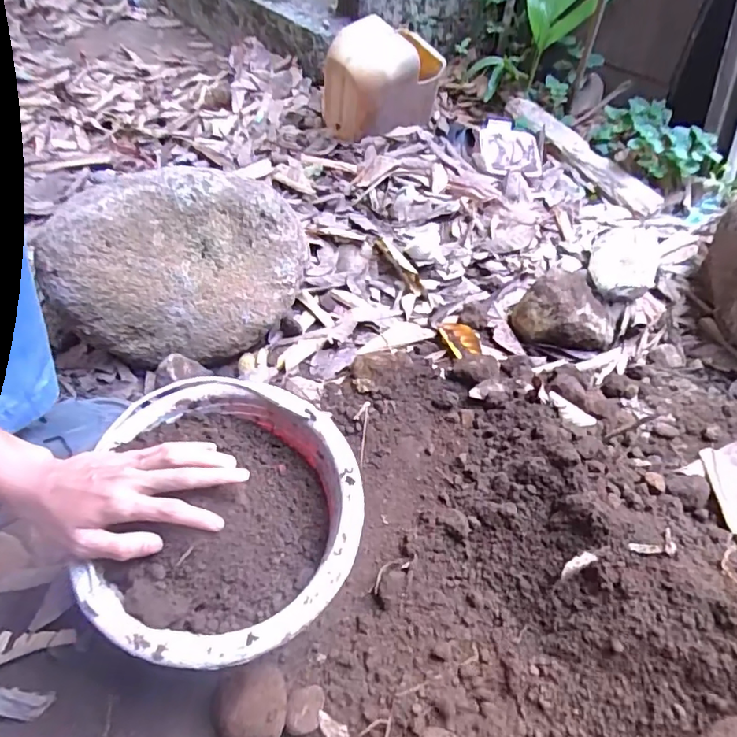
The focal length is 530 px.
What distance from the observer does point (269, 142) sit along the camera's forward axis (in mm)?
1064

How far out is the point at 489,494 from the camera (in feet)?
2.001

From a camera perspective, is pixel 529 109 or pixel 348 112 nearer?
pixel 348 112

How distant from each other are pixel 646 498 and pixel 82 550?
55.2 cm

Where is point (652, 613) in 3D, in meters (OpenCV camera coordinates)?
(0.250, 0.216, 0.462)

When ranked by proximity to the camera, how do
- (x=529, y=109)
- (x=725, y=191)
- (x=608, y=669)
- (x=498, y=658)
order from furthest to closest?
(x=529, y=109) → (x=725, y=191) → (x=498, y=658) → (x=608, y=669)

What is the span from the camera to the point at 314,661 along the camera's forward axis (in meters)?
0.535

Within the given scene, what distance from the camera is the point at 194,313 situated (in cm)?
68.0

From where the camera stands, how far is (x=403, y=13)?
48.23 inches

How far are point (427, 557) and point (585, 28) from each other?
1079mm

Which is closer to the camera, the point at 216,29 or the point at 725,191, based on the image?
the point at 725,191

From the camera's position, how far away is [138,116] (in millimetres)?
1109

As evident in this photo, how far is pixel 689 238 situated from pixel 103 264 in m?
0.942

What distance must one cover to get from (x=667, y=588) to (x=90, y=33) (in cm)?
179.7

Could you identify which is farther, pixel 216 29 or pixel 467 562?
pixel 216 29

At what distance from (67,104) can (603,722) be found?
54.20 inches

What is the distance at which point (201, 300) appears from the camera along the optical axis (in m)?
0.679

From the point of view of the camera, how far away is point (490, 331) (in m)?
0.792

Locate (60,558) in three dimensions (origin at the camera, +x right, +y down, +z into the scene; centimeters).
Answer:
(-33.5, 20.7, 57.1)

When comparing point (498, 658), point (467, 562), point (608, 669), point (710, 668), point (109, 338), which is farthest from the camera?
point (109, 338)

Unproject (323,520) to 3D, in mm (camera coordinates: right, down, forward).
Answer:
(-44, 149, 515)

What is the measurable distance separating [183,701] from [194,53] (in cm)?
147.9

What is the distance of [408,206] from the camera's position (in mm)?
936
